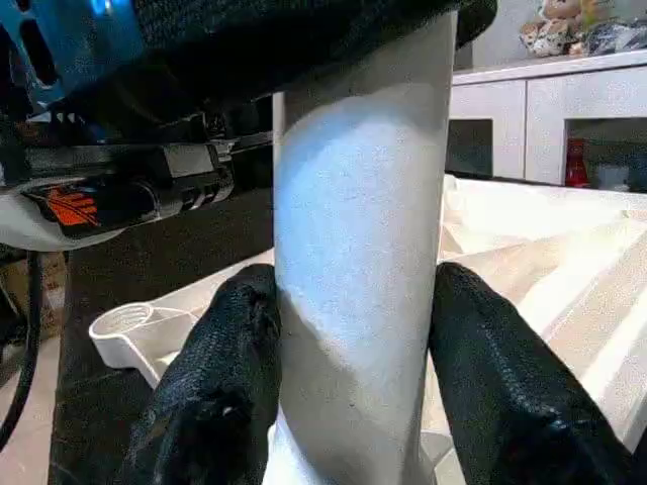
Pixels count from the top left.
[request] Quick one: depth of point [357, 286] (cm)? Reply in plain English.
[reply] From the lens, point [357, 286] is about 8.5 centimeters away.
